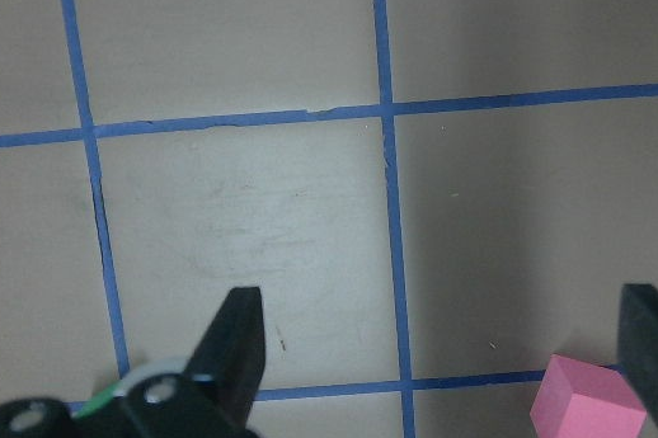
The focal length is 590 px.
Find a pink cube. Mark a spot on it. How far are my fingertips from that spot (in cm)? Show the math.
Where the fingertips would meet: at (440, 298), depth: about 15.9 cm
Pink cube: at (588, 417), depth: about 44.7 cm
Forward = object depth - fingertip depth = 44.7 - 15.9 = 28.8 cm
Right of the fingertips: about 13.2 cm
Down from the fingertips: about 16.0 cm
Total distance = sqrt(forward^2 + right^2 + down^2) = sqrt(28.8^2 + 13.2^2 + 16.0^2) = 35.5 cm
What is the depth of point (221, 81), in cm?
46.7
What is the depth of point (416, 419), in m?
0.51
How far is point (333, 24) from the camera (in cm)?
46.1
